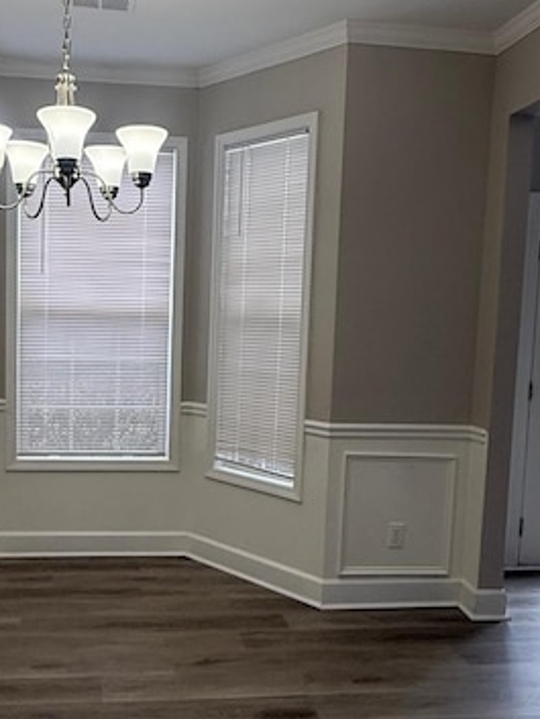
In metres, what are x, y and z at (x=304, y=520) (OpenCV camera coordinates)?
(0.16, 0.88, 3.99)

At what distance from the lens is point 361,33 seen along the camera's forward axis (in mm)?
3728

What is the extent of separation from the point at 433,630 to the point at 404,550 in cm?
44

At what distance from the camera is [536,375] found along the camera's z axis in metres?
4.65

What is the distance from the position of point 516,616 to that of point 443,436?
40.1 inches

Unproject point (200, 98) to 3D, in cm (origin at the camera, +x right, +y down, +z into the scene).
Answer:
(-44, -157, 446)

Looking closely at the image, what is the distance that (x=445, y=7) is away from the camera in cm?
355

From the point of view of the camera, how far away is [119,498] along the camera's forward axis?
446 cm

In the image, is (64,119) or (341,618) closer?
(64,119)

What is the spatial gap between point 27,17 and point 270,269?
1.79 meters

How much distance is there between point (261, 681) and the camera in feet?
10.0

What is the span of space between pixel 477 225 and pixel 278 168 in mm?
1091

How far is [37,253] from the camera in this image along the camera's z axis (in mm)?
4233

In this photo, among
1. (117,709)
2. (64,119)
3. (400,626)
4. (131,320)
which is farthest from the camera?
(131,320)

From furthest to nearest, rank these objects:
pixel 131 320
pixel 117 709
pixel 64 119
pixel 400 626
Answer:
pixel 131 320, pixel 400 626, pixel 117 709, pixel 64 119

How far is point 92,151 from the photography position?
245cm

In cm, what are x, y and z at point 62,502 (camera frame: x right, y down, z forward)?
(-130, 88, 437)

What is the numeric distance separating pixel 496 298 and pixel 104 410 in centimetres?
230

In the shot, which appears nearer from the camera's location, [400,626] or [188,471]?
[400,626]

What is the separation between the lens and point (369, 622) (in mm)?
3764

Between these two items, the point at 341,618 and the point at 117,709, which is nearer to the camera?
the point at 117,709

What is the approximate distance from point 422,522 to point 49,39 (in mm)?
3264

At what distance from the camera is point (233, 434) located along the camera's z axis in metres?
4.35
